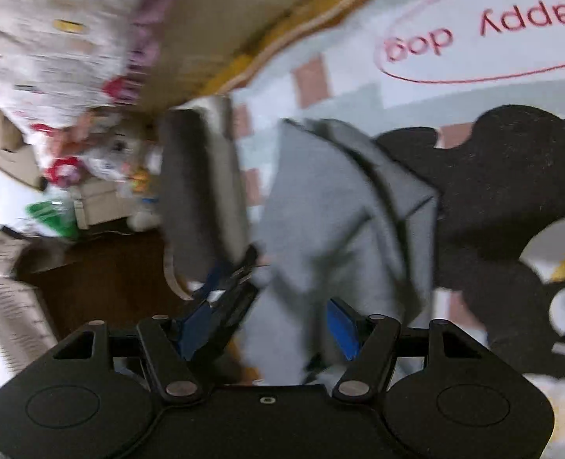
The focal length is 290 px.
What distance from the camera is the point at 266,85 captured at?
429 millimetres

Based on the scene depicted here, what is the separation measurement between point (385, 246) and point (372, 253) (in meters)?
0.018

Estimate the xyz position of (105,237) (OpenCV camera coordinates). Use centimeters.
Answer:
(-65.7, 2.3, 94.7)

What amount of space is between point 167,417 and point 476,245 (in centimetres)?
26.5

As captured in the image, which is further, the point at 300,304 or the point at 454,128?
the point at 300,304

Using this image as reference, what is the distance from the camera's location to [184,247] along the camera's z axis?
0.563 m

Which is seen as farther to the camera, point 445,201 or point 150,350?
point 445,201

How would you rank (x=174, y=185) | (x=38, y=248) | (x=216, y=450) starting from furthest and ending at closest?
(x=38, y=248) > (x=174, y=185) > (x=216, y=450)

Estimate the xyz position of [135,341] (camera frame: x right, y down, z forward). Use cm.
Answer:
(-4.7, 3.5, 8.0)

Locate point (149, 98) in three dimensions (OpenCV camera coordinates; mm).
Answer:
(-306, -310, 584)

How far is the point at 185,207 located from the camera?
524 millimetres

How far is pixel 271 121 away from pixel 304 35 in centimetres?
14.8

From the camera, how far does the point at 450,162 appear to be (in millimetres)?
233

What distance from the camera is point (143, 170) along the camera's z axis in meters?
0.773

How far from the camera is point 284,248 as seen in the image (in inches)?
15.18

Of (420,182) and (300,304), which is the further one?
(300,304)

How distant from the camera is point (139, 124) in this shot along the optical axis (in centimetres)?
74.6

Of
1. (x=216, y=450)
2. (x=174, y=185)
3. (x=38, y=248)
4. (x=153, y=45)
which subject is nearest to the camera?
(x=216, y=450)

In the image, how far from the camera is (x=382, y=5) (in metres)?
0.232

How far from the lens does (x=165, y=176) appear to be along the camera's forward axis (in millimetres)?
545

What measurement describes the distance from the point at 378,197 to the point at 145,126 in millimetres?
762

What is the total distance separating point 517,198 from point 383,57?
0.631 ft

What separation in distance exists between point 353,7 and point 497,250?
29.8 cm
